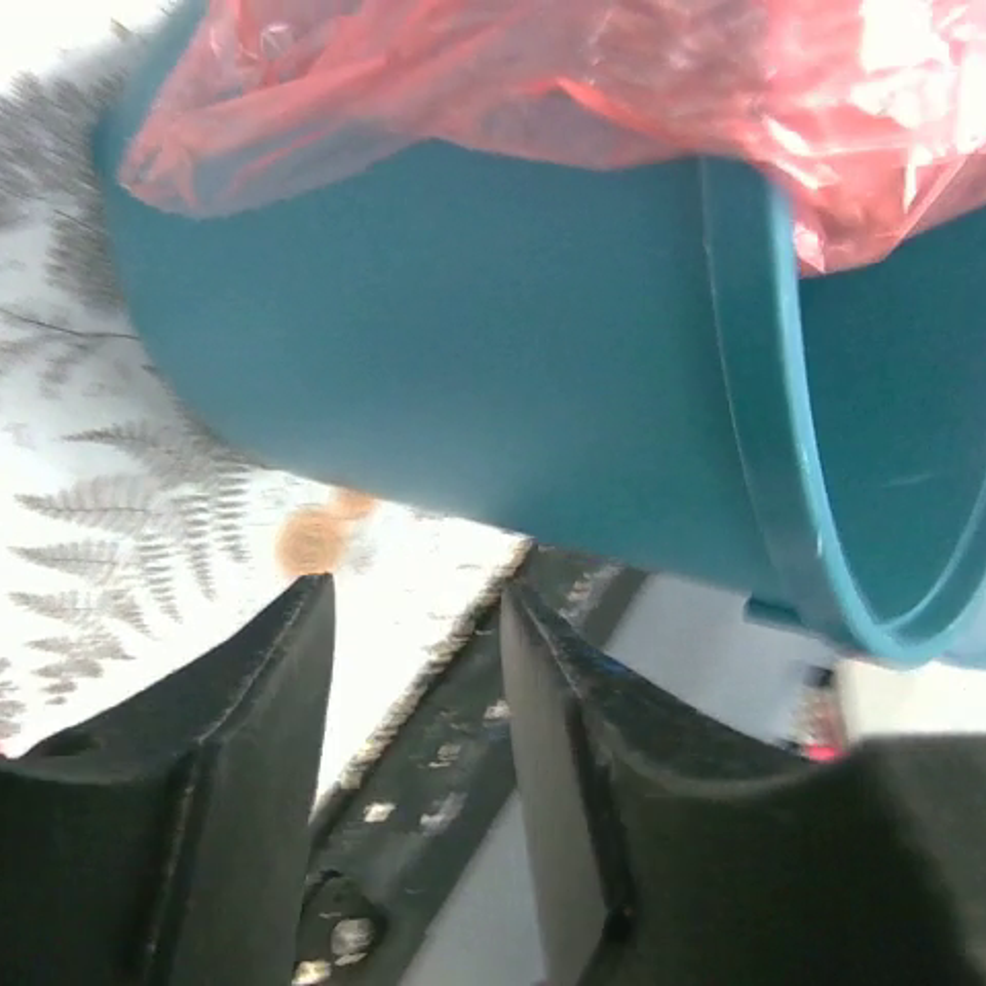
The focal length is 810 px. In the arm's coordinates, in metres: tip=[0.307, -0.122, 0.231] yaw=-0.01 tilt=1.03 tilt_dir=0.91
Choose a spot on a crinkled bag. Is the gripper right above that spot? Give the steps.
Crinkled bag: pixel (894, 111)
Spot straight below the gripper: (10, 496)
Offset right in the picture ≈ 0.026 m
Offset up in the picture ≈ 0.077 m
Picture right, in the arm's axes = (cos(yaw), sin(yaw)) = (cos(-0.01), sin(-0.01)) = (1.000, -0.010)
Picture up, in the arm's axes = (-sin(yaw), cos(yaw)) = (0.010, 1.000)
Move = offset right × picture right + offset up × picture up = 0.026 × (1.000, -0.010) + 0.077 × (0.010, 1.000) = (0.027, 0.077) m
New position = tip + move = (0.307, -0.122) + (0.027, 0.077) = (0.334, -0.045) m
Distance to move = √(0.027² + 0.077²) = 0.082 m
Lined up (within 0.02 m)? 0.082 ≥ 0.02, so no
